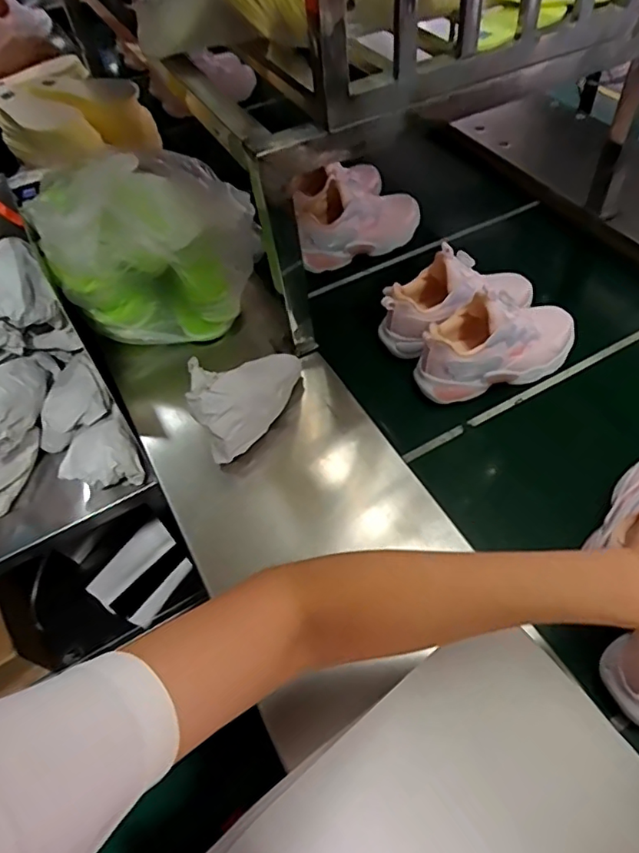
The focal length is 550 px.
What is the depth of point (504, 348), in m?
0.62
